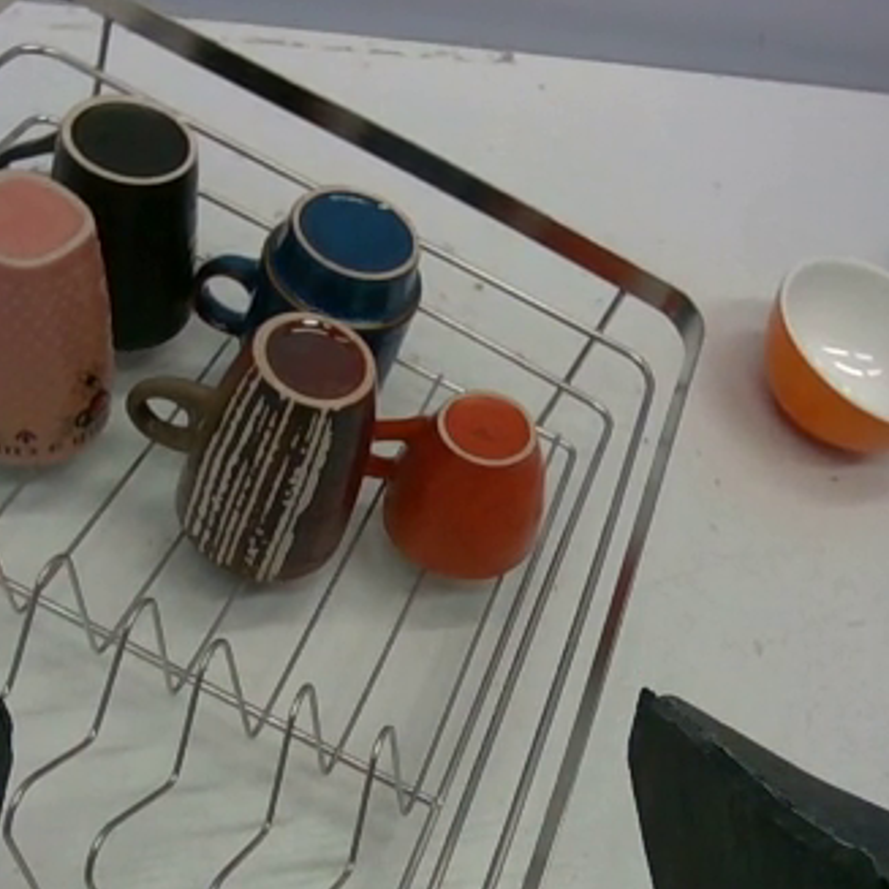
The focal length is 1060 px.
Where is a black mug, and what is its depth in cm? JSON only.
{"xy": [123, 150], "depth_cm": 38.0}
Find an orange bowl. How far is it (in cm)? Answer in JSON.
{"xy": [874, 373], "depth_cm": 58.2}
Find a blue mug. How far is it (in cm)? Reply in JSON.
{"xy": [341, 259], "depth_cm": 38.2}
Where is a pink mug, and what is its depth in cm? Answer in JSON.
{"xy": [9, 278], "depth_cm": 33.0}
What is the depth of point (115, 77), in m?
0.56
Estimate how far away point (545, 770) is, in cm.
42.2
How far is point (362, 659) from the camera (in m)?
0.42
